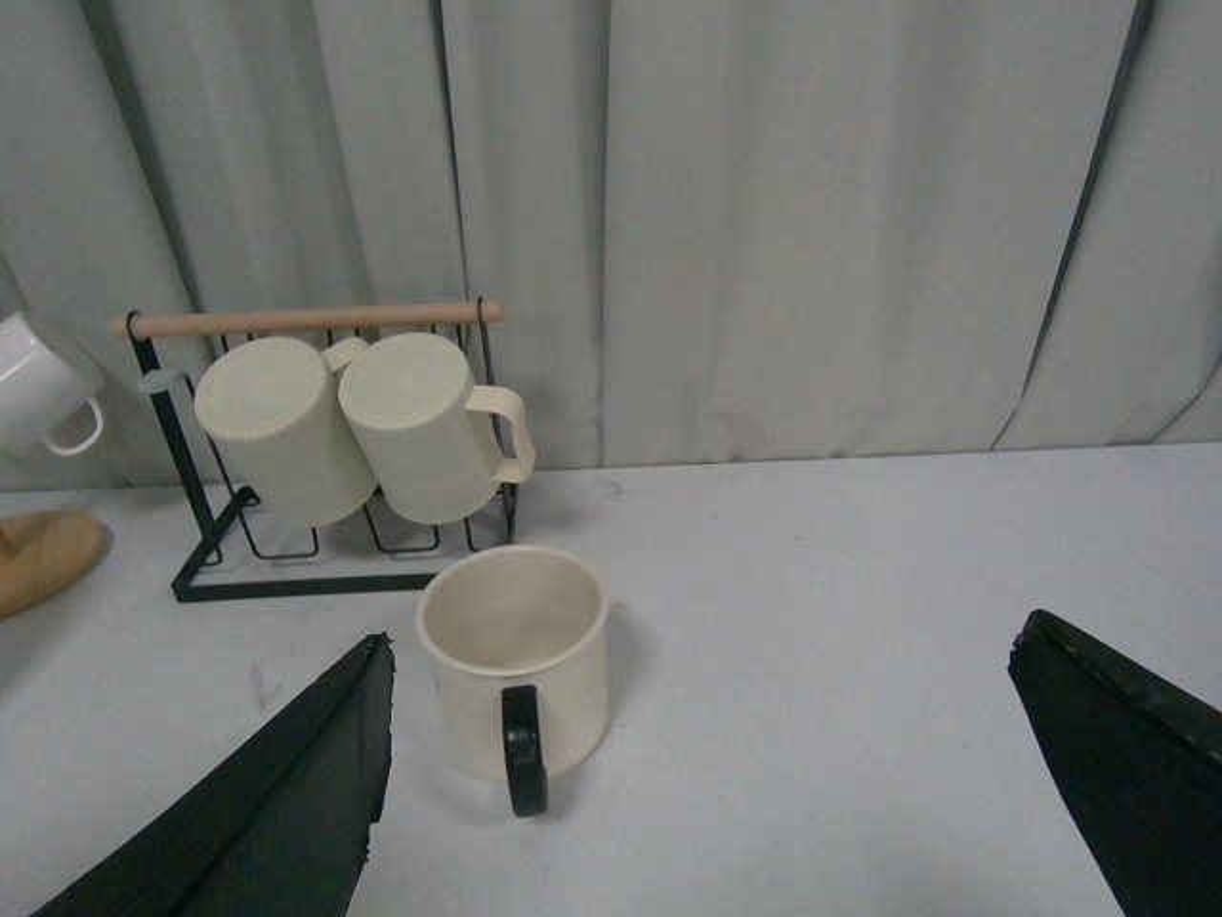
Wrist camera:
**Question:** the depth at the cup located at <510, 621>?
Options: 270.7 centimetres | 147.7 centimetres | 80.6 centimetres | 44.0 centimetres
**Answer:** 44.0 centimetres

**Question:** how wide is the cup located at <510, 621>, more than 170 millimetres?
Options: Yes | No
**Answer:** No

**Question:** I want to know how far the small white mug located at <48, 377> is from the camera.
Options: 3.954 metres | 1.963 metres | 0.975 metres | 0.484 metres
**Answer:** 0.484 metres

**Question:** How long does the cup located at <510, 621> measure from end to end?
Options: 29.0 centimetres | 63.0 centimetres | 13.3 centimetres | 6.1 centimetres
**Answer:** 13.3 centimetres

